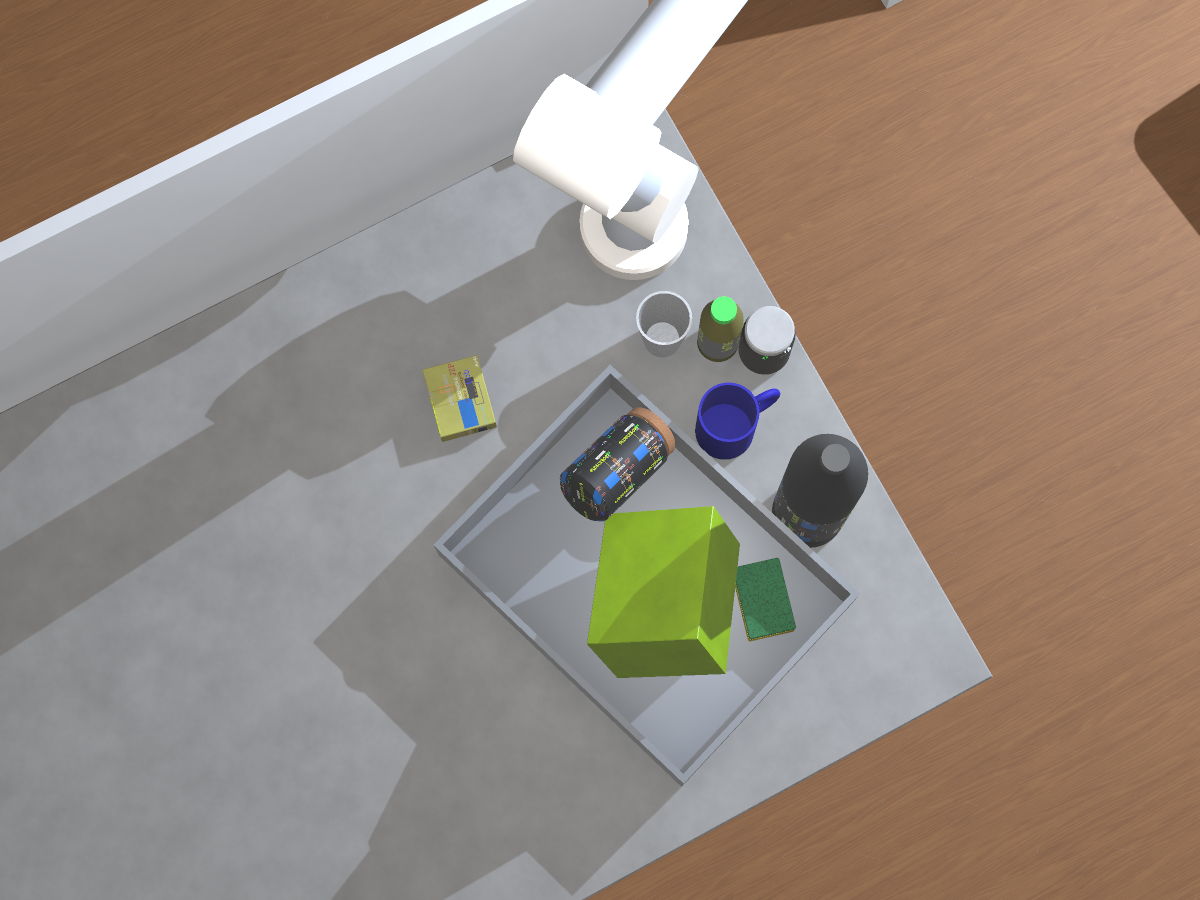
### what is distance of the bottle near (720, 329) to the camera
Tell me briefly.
Its depth is about 2.37 meters.

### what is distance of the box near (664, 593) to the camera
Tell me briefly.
Its depth is about 2.27 meters.

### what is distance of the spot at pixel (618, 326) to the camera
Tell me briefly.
Its depth is about 2.49 meters.

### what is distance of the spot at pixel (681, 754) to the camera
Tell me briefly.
Its depth is about 2.38 meters.

